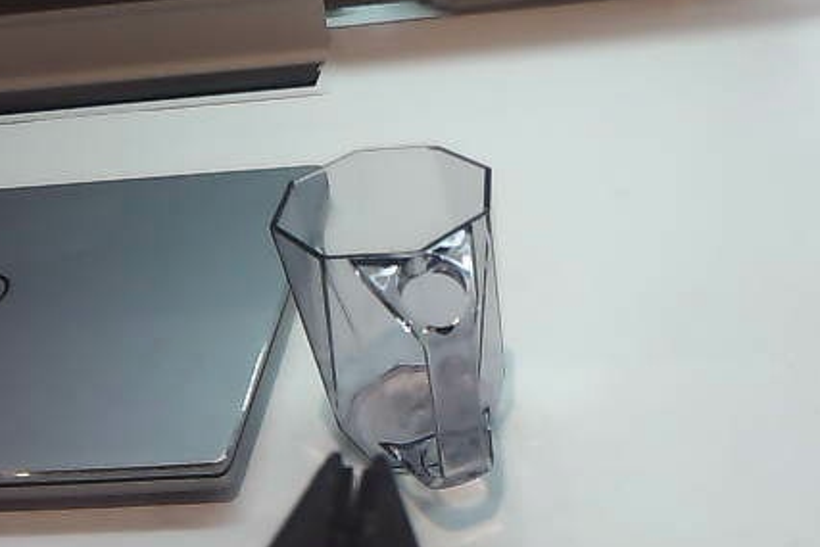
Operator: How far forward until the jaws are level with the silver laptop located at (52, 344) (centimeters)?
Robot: I'd say 22.4 cm.
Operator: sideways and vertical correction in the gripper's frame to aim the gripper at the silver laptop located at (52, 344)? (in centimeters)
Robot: It's 17.0 cm to the left and 19.7 cm down.
